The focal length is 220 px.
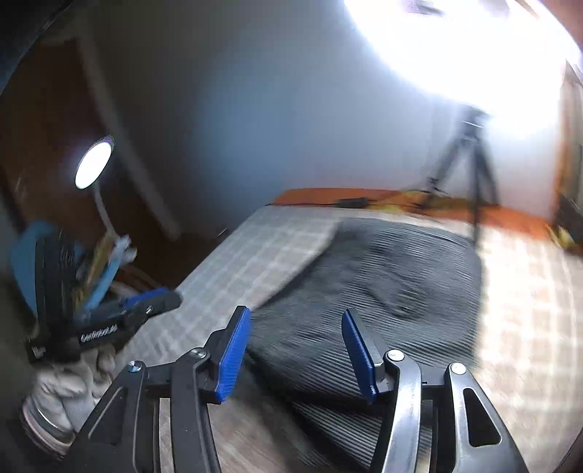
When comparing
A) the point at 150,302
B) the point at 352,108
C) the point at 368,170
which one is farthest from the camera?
the point at 368,170

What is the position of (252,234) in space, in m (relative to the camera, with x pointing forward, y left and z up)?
(0.390, 0.072, 0.025)

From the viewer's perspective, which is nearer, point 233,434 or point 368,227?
point 233,434

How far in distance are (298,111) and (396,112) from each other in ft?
0.649

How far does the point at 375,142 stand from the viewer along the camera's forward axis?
36.3 centimetres

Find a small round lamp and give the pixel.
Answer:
(93, 166)

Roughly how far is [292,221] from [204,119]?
0.458 metres

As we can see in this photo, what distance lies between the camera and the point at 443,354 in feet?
0.421

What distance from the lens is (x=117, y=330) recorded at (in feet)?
0.350

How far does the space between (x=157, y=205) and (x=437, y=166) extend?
1359 mm

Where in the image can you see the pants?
(382, 284)

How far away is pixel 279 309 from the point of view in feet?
0.723

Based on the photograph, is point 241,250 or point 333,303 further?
point 241,250

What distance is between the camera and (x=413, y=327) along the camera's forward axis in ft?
0.518

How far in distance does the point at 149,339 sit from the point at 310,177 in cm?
47.4

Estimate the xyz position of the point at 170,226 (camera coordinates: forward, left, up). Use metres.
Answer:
(1.232, 0.756, 0.136)

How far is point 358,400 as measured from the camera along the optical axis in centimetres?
13.4

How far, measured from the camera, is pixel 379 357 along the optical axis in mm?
71

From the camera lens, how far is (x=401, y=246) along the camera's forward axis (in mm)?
218
